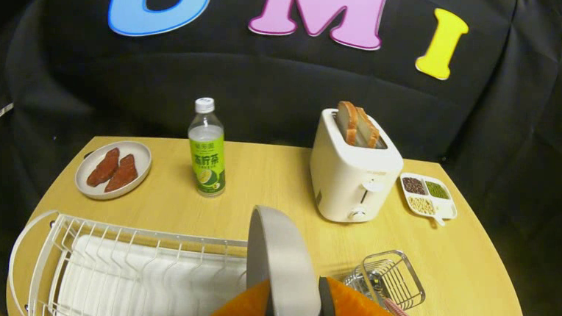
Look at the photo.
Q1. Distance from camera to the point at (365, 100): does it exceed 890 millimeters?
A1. No

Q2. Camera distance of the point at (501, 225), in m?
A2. Approximately 0.630 meters

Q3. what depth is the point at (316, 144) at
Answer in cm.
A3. Approximately 49.8 centimeters

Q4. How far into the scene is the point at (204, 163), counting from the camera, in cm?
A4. Approximately 38.8 centimeters

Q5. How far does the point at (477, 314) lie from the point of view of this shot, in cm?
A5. Approximately 23.5 centimeters

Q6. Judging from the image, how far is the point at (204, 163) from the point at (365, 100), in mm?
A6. Approximately 501 millimeters

